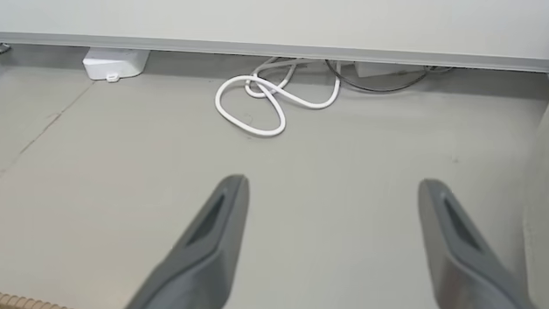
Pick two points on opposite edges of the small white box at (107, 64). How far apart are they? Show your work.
Real span ≈ 9.8 cm
Opposite edges: (84, 64), (144, 66)
Apparent span = √((144 - 84)² + (66 - 64)²) = 60 px
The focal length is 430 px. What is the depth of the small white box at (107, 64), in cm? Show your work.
Depth = focal length × real span / apparent span = 430 × 9.8 / 60 = 70.2 cm
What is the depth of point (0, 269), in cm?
47.7
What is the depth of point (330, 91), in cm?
68.3
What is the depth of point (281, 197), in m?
0.54
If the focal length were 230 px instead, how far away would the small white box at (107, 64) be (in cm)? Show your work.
Depth = focal length × real span / apparent span = 230 × 9.8 / 60 = 37.6 cm
